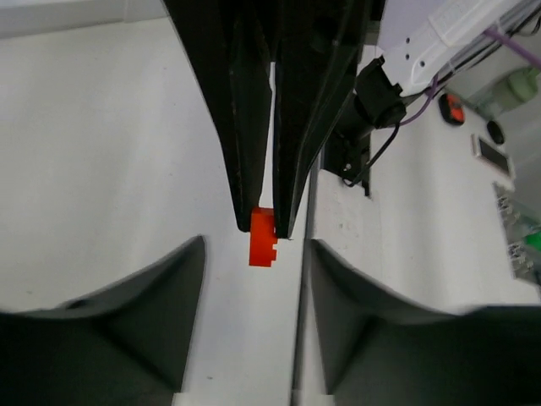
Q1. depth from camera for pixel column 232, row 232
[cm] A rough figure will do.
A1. 41 cm

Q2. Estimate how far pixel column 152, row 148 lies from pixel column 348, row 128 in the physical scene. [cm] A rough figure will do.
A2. 31 cm

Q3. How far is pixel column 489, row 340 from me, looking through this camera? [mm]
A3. 31 mm

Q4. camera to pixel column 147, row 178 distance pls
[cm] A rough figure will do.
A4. 39 cm

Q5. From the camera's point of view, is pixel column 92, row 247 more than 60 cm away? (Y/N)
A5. N

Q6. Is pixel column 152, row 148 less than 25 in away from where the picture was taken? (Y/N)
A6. Y

